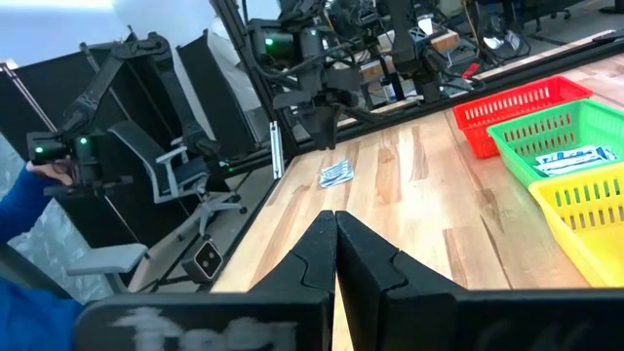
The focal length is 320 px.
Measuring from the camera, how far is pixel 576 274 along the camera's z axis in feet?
0.83

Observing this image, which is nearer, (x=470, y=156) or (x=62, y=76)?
(x=470, y=156)

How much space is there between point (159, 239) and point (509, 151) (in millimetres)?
3179

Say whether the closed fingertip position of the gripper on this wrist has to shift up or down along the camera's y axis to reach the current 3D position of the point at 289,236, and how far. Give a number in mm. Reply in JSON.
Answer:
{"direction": "down", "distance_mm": 77}

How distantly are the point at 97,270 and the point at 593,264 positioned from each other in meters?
0.93

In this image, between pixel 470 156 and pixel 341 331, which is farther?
pixel 470 156

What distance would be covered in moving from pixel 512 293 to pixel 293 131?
32.29 inches

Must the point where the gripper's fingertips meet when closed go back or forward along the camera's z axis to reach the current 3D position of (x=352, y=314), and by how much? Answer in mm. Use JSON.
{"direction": "back", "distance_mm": 28}

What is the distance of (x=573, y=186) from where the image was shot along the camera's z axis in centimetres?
27.2

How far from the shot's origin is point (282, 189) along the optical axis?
0.67 metres

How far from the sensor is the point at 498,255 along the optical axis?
0.987 feet

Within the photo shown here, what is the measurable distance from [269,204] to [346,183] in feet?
0.54

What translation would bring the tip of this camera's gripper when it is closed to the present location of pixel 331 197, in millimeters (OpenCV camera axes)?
(26, 21, 439)

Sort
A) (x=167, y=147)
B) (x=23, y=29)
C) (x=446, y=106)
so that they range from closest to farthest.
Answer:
(x=446, y=106), (x=23, y=29), (x=167, y=147)

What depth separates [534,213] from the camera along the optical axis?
32.9 centimetres

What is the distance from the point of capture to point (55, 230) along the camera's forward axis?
6.171 ft

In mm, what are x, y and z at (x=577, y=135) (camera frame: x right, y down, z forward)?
(331, -49, 389)

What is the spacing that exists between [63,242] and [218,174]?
5.282ft

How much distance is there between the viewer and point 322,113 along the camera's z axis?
53.6 cm

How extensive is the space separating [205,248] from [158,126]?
3.10 metres

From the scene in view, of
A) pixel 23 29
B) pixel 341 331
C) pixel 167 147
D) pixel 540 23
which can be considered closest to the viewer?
pixel 341 331

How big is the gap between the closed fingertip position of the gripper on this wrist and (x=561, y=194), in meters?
0.27

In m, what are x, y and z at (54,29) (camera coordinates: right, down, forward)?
(-2.112, -1.194, 2.590)

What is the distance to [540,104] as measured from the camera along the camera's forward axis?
0.49 meters

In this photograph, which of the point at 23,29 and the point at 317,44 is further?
the point at 23,29

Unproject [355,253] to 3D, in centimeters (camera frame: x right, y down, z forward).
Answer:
(1.1, 1.9, 7.7)

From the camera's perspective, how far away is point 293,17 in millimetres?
504
